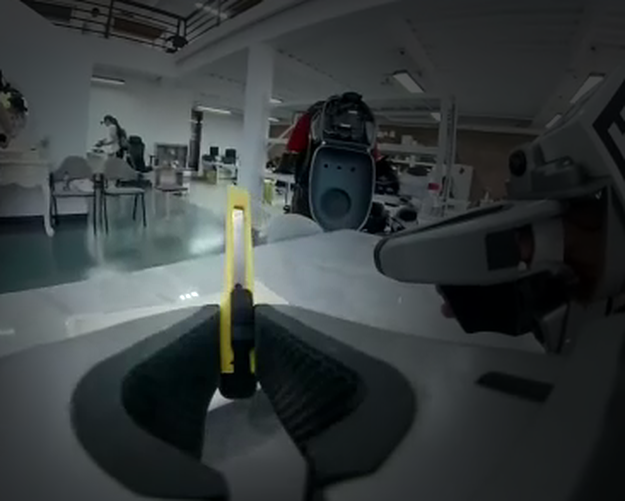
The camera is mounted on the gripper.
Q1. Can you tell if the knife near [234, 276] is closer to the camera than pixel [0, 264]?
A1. Yes.

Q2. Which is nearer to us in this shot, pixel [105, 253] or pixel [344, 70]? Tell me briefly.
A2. I'd say pixel [105, 253].

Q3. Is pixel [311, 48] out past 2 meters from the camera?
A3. Yes.

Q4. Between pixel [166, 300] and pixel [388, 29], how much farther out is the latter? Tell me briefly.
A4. Approximately 1.84 meters.

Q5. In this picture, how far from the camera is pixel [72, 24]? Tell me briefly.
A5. 1.84 meters or so.

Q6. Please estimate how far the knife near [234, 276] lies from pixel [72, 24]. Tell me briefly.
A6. About 5.26 meters apart.

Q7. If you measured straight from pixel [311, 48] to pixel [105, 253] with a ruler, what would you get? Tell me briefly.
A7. Just about 3.65 meters.

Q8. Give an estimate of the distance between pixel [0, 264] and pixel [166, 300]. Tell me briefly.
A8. They're about 2.04 meters apart.

